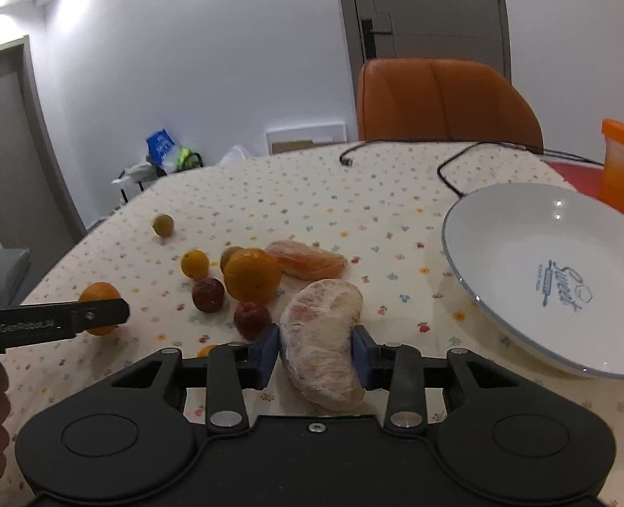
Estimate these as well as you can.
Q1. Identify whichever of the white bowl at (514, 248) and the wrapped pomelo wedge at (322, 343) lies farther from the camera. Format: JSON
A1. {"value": "white bowl"}

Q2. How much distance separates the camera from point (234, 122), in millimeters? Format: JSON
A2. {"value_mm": 1663}

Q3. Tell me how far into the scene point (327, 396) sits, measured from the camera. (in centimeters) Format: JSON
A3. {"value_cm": 10.8}

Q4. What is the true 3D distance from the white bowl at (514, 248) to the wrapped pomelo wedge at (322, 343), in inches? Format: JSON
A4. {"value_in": 7.0}

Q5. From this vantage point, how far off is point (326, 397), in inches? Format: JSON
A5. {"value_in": 4.3}

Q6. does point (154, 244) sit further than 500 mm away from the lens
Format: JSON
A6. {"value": false}

